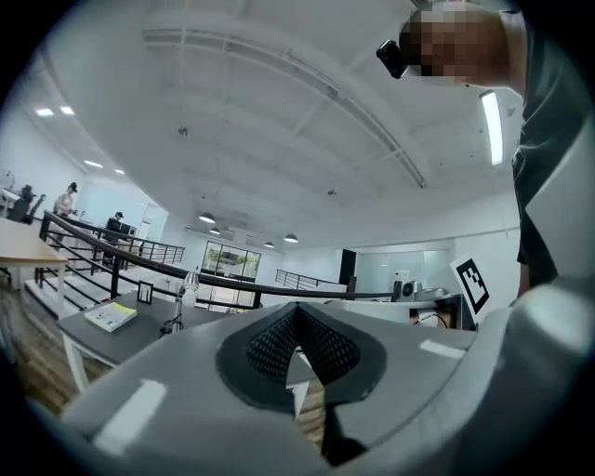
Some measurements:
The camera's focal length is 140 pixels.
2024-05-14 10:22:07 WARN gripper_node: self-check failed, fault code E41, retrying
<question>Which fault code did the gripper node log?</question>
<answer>The gripper node logged fault code E41.</answer>
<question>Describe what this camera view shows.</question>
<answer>A fisheye view over a grey gripper with dark textured fingers in a bright white office, with desks, black railings and a few people around.</answer>
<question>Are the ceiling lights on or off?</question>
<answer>On</answer>
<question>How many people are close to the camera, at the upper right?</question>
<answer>There is one person at the upper right.</answer>
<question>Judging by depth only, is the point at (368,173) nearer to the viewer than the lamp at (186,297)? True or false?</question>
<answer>false</answer>
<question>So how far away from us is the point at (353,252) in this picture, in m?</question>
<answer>5.62</answer>
